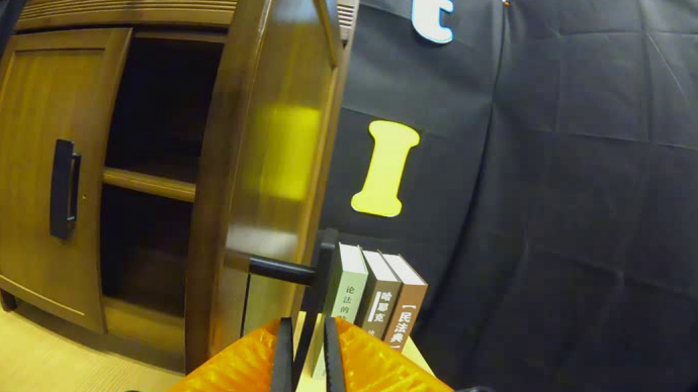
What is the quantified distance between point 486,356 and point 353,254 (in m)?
0.661

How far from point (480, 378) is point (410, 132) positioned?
3.000 feet

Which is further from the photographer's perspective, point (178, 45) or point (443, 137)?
point (443, 137)

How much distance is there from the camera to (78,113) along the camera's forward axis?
30.3cm

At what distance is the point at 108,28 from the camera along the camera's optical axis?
0.946 ft

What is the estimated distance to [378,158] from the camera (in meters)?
0.942

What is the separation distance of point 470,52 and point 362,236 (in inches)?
30.29

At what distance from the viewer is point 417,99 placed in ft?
3.004

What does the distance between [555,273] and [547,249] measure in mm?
81

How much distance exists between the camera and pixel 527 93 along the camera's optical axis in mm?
873

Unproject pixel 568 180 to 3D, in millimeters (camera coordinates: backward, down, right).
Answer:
(-736, -33, 599)

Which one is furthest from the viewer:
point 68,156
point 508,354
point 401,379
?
point 508,354

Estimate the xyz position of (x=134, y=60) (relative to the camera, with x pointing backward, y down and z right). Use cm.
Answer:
(-39.5, -24.8, -34.2)

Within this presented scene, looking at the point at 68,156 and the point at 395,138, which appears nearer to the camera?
the point at 68,156

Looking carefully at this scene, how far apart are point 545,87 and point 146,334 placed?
1.264m

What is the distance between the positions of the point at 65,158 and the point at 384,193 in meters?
0.826

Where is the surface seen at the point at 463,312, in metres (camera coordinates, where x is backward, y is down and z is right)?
(-0.970, 0.439, 0.389)

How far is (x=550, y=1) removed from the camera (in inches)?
30.31

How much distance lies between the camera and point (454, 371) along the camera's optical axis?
0.917m

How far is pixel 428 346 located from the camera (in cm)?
105.7

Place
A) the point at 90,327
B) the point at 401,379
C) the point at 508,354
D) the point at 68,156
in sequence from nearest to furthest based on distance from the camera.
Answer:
1. the point at 401,379
2. the point at 68,156
3. the point at 90,327
4. the point at 508,354

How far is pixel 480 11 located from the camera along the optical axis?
92.4 cm

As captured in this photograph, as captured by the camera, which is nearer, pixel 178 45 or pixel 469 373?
pixel 178 45
